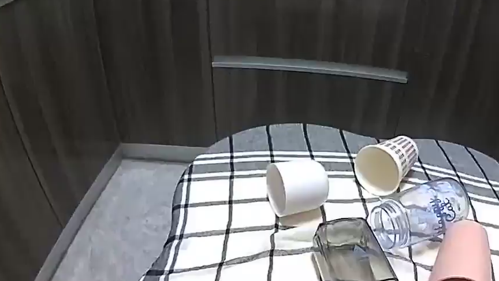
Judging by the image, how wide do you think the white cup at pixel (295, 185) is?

Roughly 8.3 centimetres.

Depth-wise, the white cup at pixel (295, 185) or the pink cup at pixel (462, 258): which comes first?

The pink cup.

